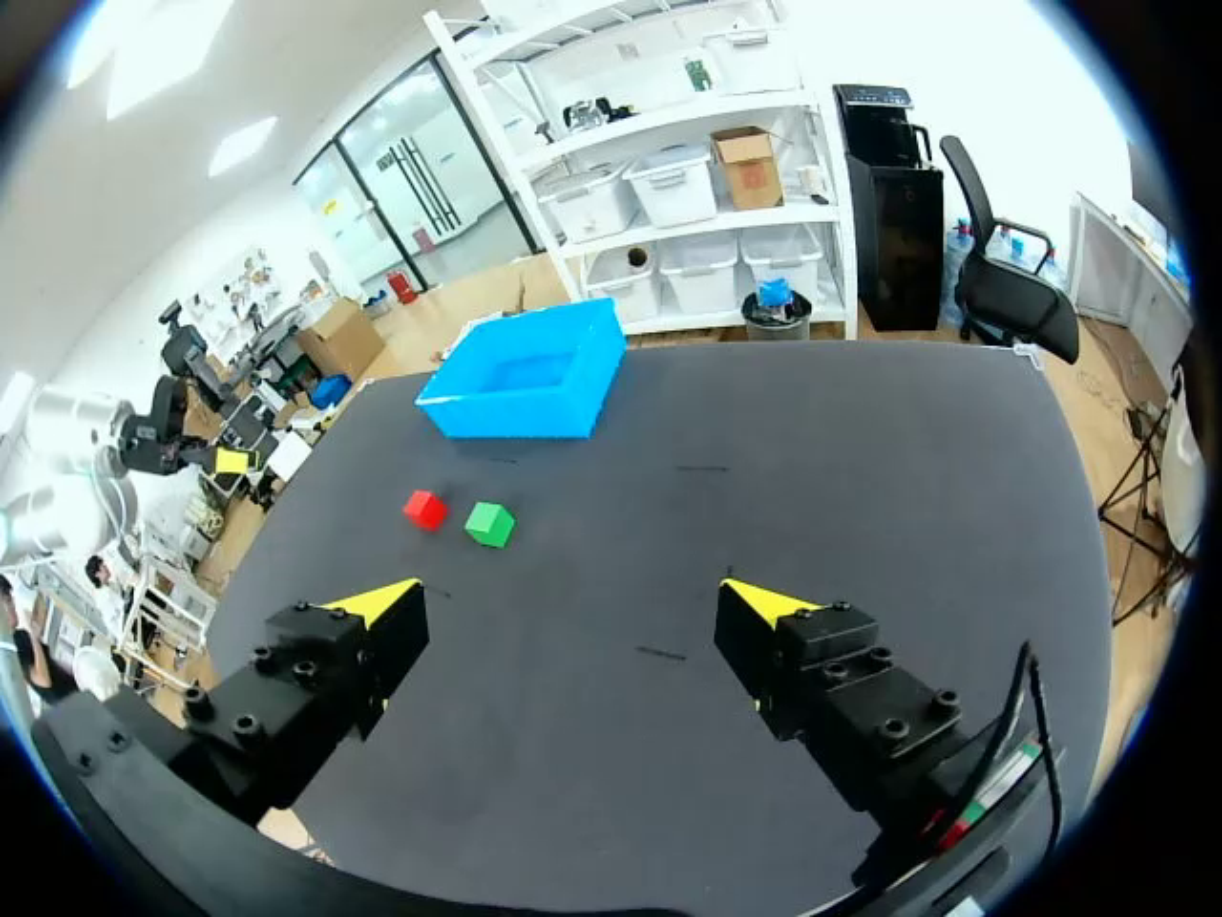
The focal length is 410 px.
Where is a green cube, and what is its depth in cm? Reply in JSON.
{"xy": [489, 524], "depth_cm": 35.0}
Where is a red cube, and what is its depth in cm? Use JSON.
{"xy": [426, 511], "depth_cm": 40.4}
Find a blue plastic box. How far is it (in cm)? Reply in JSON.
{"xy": [531, 373], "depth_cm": 54.2}
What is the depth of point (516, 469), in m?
0.429
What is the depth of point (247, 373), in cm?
287.6
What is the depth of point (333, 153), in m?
2.776
